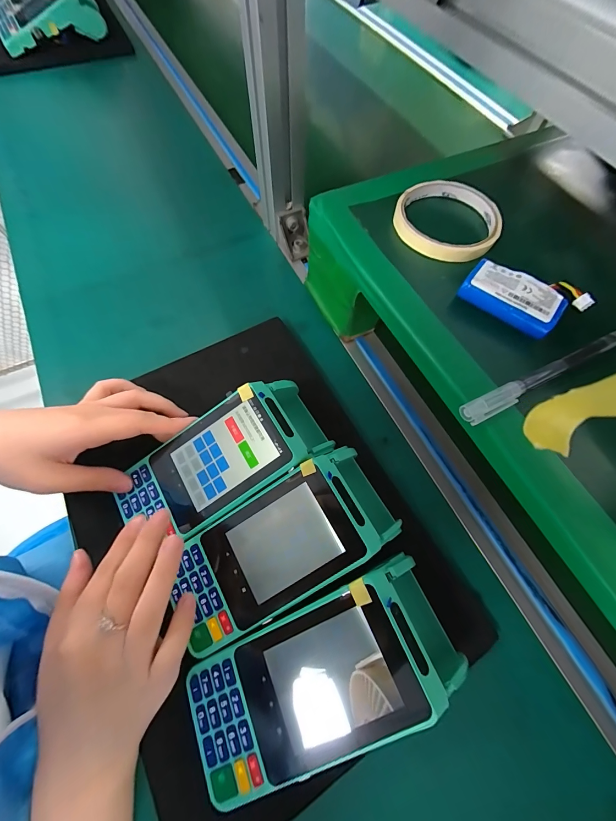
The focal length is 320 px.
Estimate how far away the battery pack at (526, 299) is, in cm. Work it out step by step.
Edge pixels: (477, 263), (583, 312)
Real size ≈ 8.4 cm
Size in pixels = √((583 − 477)² + (312 − 263)²) = 117 px
Distance from the camera = focal length × real size ÷ size in pixels = 320 × 8.4 ÷ 117 = 23.0 cm
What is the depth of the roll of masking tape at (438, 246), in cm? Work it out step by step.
Edge pixels: (392, 221), (502, 221)
Real size ≈ 9.5 cm
Size in pixels = 502 − 392 = 110 px
Distance from the camera = focal length × real size ÷ size in pixels = 320 × 9.5 ÷ 110 = 27.6 cm
